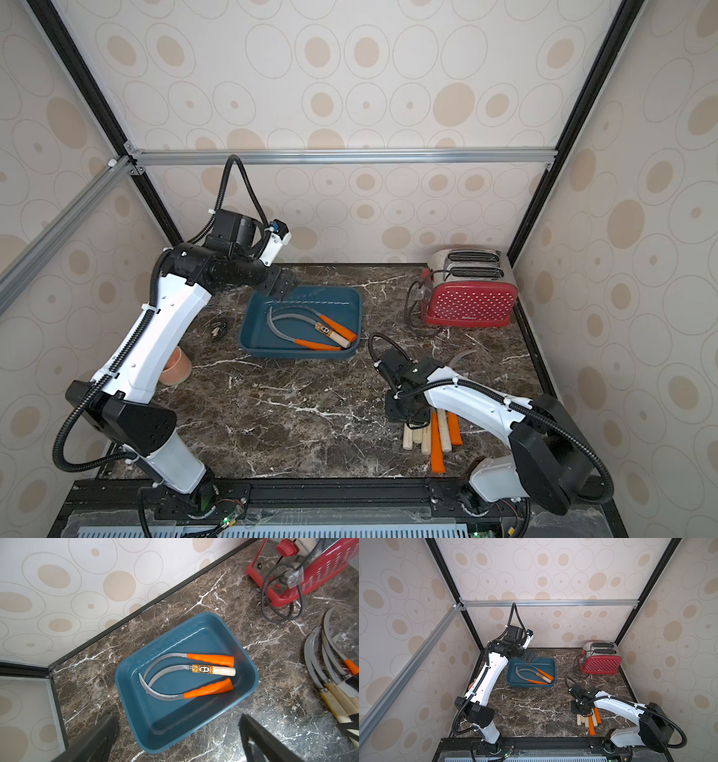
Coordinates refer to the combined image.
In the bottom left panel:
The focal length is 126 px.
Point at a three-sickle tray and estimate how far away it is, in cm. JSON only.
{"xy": [193, 631], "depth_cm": 42.7}
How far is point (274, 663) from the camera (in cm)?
38.6
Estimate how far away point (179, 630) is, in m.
0.395
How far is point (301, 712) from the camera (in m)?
0.346
